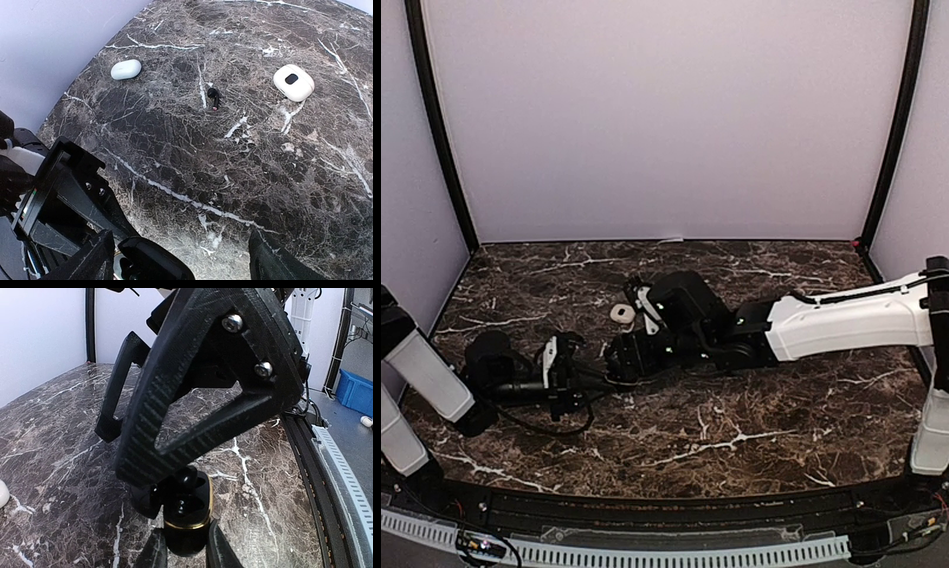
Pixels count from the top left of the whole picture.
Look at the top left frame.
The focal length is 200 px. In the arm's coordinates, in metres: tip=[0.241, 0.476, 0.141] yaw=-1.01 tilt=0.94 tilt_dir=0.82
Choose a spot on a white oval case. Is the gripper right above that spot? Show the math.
White oval case: at (126, 69)
Where the gripper would land: (221, 234)
Offset right in the image ≈ -0.144 m
Offset up in the image ≈ 0.273 m
Image right, in the arm's axes = (cos(yaw), sin(yaw)) = (cos(-1.01), sin(-1.01)) = (0.532, -0.847)
Image up, in the arm's axes = (-sin(yaw), cos(yaw)) = (0.847, 0.532)
Move = offset right × image right + offset up × image up = -0.144 × (0.532, -0.847) + 0.273 × (0.847, 0.532) = (0.155, 0.267) m
Goal = tip + move = (0.241, 0.476) + (0.155, 0.267) = (0.396, 0.743) m
Distance to move = √(0.155² + 0.267²) = 0.309 m
Lined up (within 0.02 m)? 0.309 ≥ 0.02, so no
